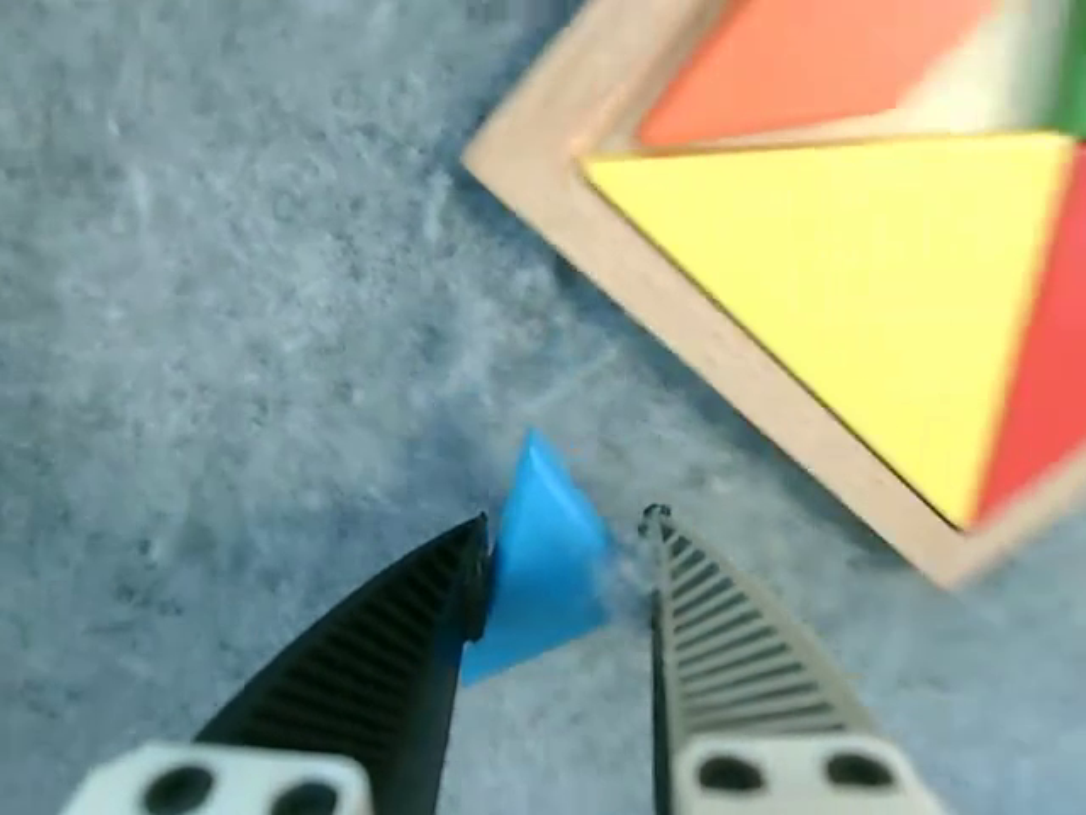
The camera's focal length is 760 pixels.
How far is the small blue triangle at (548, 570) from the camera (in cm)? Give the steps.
Actual span ≈ 1.8 cm
Edge pixels: (494, 556), (601, 585)
Span in the image = sqrt((601 - 494)^2 + (585 - 556)^2) = 111 px
Distance from the camera = focal length * actual span / span in the image = 760 * 1.8 / 111 = 12.3 cm
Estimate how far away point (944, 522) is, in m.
0.141
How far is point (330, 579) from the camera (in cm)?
15.1
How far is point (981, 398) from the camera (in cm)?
12.7
